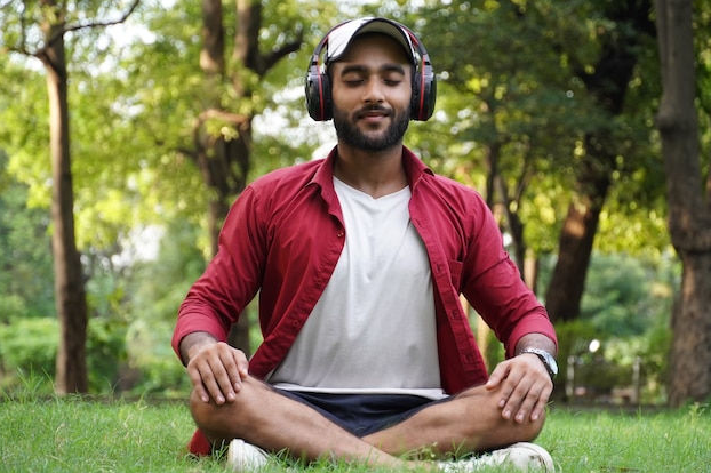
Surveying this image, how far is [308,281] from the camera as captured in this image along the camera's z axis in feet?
14.6

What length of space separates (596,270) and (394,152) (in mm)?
61058

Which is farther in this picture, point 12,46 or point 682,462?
point 12,46

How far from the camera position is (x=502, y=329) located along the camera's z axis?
15.4 feet

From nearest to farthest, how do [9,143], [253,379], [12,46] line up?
[253,379], [12,46], [9,143]

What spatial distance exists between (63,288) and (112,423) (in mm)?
8914

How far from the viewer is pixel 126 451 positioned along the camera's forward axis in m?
4.65

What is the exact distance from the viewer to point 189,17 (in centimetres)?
2274

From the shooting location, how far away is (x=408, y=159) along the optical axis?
4.88 meters

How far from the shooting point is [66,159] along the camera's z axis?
14.2 m

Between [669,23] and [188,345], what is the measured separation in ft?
30.6

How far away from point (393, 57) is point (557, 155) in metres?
12.9

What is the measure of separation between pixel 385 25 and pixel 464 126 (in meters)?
14.7

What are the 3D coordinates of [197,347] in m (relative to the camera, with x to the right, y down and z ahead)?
(-0.59, 0.41, 4.14)

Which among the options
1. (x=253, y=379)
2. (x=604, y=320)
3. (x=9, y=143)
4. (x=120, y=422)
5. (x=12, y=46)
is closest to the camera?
(x=253, y=379)

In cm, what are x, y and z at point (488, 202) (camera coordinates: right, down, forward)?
(219, -55, 1836)

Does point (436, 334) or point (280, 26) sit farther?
point (280, 26)

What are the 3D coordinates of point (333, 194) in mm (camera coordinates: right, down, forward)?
(-93, -173, 4649)

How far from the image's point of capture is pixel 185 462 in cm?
442

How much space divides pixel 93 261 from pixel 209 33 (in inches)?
1432

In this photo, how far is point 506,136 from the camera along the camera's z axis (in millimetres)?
16720

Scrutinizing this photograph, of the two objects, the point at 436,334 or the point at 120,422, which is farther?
the point at 120,422

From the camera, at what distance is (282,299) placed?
15.0 ft
